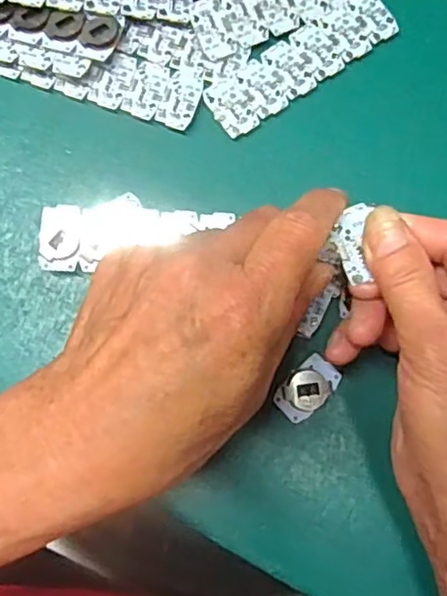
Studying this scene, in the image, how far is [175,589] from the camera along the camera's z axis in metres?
0.486

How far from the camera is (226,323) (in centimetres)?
19.6

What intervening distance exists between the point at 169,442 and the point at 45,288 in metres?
0.123

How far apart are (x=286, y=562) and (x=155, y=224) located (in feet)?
0.508

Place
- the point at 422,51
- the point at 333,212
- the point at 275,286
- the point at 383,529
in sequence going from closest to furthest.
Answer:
the point at 275,286 → the point at 333,212 → the point at 383,529 → the point at 422,51

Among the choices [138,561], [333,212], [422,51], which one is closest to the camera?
[333,212]

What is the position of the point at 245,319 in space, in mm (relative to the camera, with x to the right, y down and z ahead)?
(7, 6, 195)

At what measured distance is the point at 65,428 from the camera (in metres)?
0.209

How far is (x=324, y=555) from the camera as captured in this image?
0.913ft

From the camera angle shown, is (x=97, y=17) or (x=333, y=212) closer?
(x=333, y=212)

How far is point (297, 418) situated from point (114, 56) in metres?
0.196

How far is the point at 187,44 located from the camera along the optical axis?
305 mm

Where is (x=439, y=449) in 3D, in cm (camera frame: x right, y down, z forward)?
(7.0, 4.8, 21.0)

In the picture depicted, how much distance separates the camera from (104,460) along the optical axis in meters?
0.205

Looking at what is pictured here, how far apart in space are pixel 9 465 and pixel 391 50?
0.843 feet

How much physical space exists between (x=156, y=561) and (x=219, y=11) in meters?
0.386

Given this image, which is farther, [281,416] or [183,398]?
[281,416]

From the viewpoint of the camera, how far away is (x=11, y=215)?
0.983 ft

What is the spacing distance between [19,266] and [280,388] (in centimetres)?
13.3

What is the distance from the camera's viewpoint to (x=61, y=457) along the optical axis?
0.680ft

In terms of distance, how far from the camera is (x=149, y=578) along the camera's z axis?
0.487 meters

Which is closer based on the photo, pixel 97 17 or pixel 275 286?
pixel 275 286

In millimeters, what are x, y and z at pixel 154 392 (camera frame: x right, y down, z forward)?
(-21, 29, 202)
